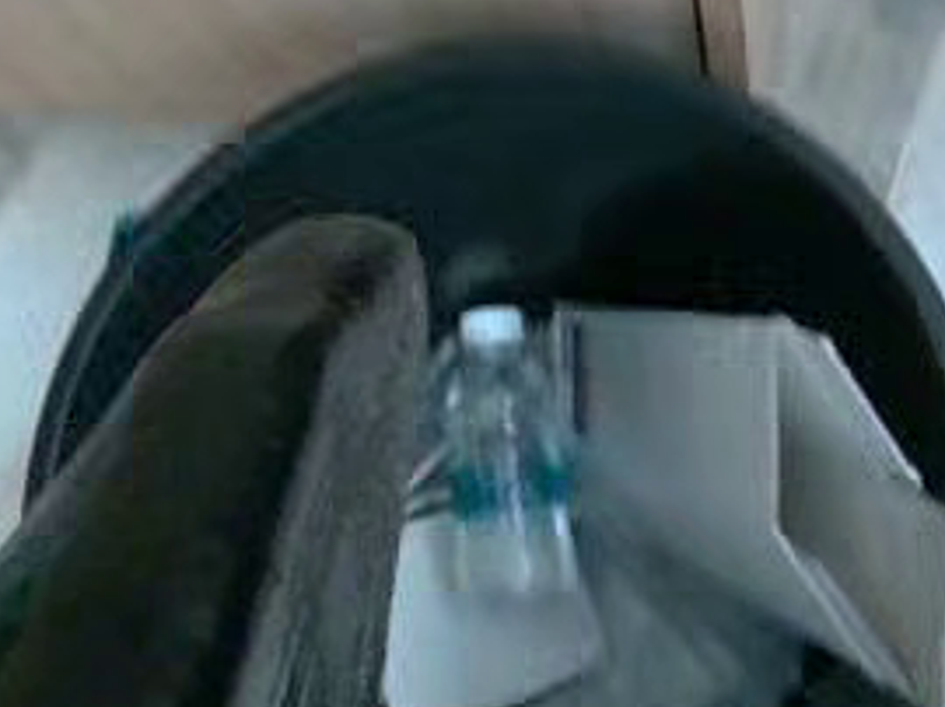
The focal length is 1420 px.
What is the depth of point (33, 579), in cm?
6.1
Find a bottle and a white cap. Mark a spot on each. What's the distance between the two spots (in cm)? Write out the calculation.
Bottle: pixel (505, 435), depth ≈ 62.0 cm
White cap: pixel (491, 323), depth ≈ 63.2 cm
Difference across the image ≈ 4.8 cm
Depth difference = 63.2 − 62.0 = 1.2 cm
Straight-line distance = √(difference across the image² + depth difference²) = √(4.8² + 1.2²) = 4.9 cm
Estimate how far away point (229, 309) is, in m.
0.08
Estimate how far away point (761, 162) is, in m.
0.46
